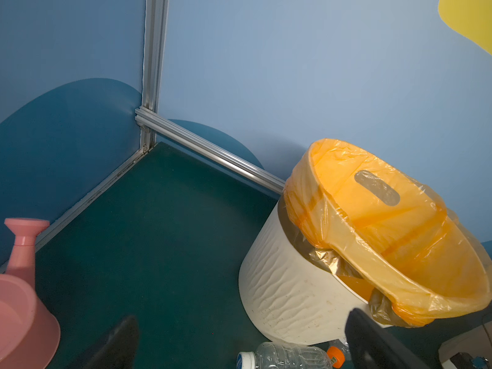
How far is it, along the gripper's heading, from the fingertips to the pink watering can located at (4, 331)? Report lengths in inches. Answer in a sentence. Only counting the approach direction, the pink watering can located at (4, 331) is forward of the fingertip plane by 2.7in.
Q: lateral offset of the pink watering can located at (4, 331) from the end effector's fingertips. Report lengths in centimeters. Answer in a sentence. The left/right displacement of the pink watering can located at (4, 331) relative to the tool tip is 22.6cm left.
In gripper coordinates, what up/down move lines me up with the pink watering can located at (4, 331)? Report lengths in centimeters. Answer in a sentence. For the arm to point straight at the pink watering can located at (4, 331), its up/down shift in the tool frame is 10.5cm down.
